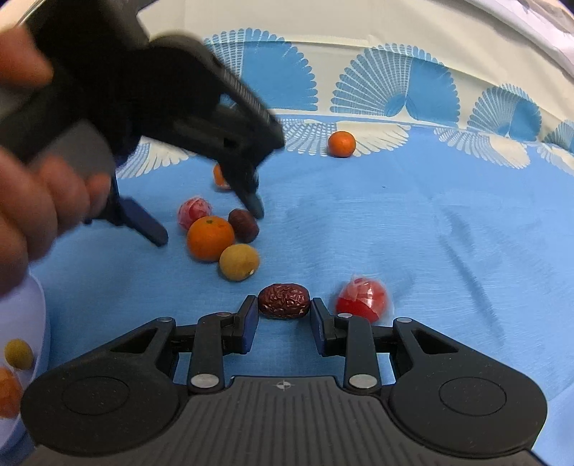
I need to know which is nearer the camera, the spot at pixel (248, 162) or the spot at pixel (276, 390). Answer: The spot at pixel (276, 390)
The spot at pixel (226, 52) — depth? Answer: Approximately 37 cm
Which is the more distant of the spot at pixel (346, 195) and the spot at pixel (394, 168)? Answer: The spot at pixel (394, 168)
